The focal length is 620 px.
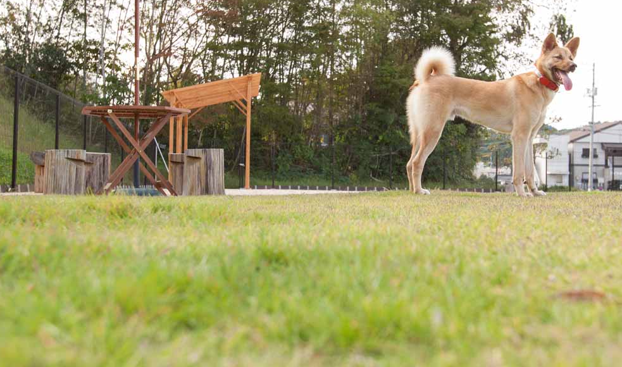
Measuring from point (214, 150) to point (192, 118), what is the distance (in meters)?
8.79

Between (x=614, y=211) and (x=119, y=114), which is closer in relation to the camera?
(x=614, y=211)

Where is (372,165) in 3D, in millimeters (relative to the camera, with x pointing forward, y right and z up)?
(17659, 1759, 523)

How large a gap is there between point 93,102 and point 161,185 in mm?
9886

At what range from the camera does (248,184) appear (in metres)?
12.8

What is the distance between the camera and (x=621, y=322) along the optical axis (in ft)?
4.49

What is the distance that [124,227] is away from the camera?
275 cm

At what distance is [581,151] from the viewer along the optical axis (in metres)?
59.3

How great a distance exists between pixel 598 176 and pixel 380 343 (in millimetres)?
64822

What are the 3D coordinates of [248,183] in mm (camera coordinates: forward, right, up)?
(13058, -1306, 13)

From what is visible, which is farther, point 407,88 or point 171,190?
point 407,88

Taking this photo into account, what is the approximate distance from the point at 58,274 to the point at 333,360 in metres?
0.87

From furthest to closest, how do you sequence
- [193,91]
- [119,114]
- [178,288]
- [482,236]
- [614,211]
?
[193,91]
[119,114]
[614,211]
[482,236]
[178,288]

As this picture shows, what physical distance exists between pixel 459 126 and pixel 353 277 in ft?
55.7

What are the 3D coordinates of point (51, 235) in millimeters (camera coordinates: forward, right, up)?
(2155, -896, -179)

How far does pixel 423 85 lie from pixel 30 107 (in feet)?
20.1

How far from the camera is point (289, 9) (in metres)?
16.1

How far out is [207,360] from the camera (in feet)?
3.92

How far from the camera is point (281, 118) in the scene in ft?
52.9

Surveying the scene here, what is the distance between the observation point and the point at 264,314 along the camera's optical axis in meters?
1.45

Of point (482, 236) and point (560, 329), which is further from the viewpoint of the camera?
point (482, 236)

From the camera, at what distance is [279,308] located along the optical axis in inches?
58.3

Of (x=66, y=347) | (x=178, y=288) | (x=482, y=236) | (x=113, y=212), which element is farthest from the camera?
(x=113, y=212)
